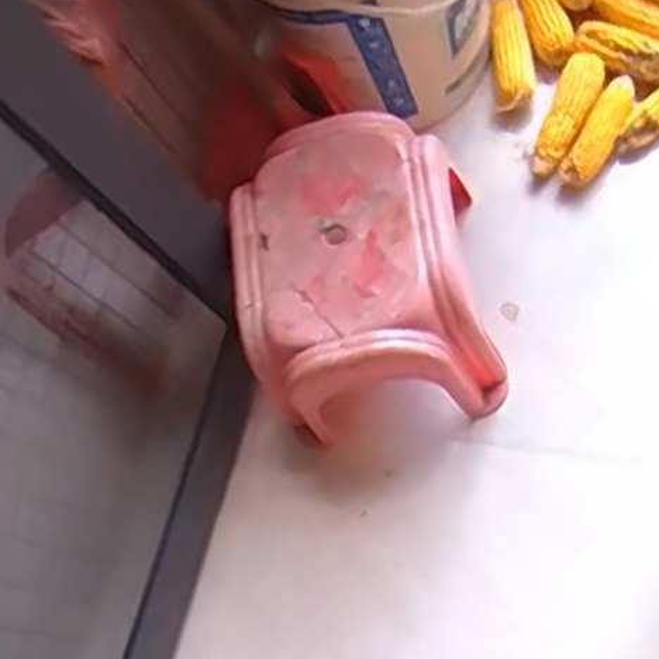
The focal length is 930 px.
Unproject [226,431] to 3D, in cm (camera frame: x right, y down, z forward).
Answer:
(-13.4, 13.3, 120.9)

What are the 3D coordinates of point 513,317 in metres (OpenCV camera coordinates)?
(0.237, -0.015, 1.189)

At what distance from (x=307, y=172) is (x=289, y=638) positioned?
572 millimetres

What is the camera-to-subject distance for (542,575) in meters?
1.079

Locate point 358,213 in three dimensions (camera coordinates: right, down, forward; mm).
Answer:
(33, -133, 1070)

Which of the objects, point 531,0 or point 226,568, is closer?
point 226,568

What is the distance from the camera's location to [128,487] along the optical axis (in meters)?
1.234

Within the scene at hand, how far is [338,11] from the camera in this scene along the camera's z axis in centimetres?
108.9

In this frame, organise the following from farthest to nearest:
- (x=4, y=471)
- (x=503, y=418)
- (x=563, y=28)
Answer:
(x=563, y=28) → (x=503, y=418) → (x=4, y=471)

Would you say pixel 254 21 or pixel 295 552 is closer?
pixel 295 552

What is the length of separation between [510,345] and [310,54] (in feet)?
1.906

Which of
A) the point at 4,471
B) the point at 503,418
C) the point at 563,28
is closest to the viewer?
the point at 4,471

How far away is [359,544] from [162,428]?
0.319 metres

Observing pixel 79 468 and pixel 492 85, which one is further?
pixel 492 85

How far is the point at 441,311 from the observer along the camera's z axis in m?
1.027

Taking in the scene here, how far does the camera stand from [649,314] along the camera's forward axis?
1.149 metres

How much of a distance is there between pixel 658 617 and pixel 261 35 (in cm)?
97.4

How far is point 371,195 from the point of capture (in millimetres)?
1069

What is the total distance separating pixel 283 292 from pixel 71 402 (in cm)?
30.8

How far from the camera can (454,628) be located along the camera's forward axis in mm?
1093

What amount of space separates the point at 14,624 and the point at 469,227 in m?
0.749

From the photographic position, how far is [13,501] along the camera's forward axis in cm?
105.9

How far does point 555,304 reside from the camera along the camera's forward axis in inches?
46.40
